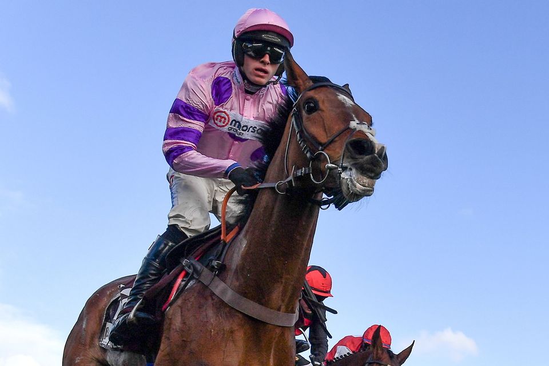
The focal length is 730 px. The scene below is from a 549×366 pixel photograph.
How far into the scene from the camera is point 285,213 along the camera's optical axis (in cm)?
615

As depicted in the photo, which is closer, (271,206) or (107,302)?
(271,206)

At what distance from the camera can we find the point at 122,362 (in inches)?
302

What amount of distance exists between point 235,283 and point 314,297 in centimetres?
155

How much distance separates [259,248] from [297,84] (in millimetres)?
1556

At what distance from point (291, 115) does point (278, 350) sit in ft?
6.85

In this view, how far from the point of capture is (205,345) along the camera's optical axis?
5859mm

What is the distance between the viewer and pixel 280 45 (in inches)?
289

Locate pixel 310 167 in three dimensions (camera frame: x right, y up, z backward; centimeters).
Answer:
(30, 13, -601)

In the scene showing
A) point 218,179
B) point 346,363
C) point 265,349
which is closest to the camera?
point 265,349

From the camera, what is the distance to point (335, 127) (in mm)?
5918

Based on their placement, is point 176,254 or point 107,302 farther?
point 107,302

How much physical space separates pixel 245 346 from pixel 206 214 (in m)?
1.85

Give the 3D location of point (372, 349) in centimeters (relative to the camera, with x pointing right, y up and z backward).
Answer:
(144, -244, -1074)

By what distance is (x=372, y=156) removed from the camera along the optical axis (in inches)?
218

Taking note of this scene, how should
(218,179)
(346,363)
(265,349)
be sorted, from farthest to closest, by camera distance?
(346,363), (218,179), (265,349)

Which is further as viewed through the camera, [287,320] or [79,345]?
[79,345]

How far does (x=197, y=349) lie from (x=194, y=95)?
2.61 metres

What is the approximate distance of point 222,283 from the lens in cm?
621

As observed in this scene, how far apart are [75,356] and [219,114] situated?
3.28 m

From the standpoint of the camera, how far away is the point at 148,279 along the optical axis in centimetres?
700

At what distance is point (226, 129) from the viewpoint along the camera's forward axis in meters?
7.47

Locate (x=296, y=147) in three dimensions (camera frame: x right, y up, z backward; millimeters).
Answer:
(190, 304, -6312)
